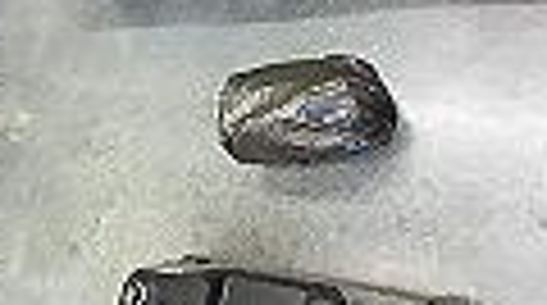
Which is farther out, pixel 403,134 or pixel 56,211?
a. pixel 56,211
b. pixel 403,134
a
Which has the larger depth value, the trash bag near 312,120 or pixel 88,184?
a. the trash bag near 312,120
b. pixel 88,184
b
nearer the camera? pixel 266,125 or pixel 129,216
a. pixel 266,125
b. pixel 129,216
a
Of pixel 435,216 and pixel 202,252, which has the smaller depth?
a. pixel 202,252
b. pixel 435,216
b
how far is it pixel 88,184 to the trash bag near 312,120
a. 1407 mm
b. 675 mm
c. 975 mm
c
